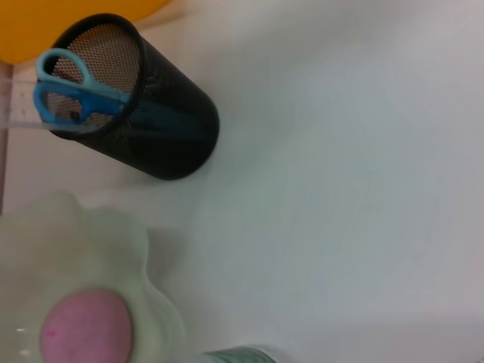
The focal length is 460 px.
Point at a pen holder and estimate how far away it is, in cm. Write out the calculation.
Location: (163, 132)
Edge pixels: (109, 155), (154, 48)
Span in pixels = √((154 - 109)² + (155 - 48)²) = 116 px
True span ≈ 7.7 cm
Depth = focal length × true span / span in pixels = 460 × 7.7 / 116 = 30.5 cm
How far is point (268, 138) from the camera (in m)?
0.336
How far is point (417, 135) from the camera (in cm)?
29.2
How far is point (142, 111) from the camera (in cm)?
27.7
